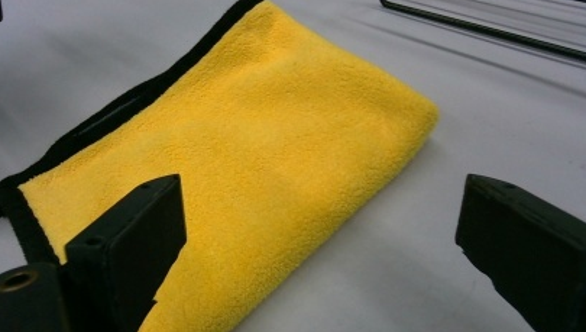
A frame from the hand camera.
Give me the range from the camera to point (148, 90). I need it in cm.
19.8 cm.
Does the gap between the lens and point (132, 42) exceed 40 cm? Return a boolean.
False
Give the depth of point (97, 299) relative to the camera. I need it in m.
0.060 m.
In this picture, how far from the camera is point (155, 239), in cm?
7.6 cm.
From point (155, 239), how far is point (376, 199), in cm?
11.1 cm.
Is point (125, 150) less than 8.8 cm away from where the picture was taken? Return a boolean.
False
